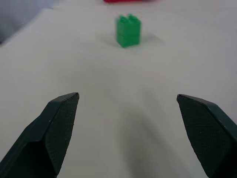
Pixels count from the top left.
(1) Tell me how wide the green cube near column 128, row 30 is. Use mm. A rough figure will do. Digits only.
Solution: 46
(2) Depth reading at the green cube near column 128, row 30 (mm)? A rough figure will do. Digits only.
Solution: 244
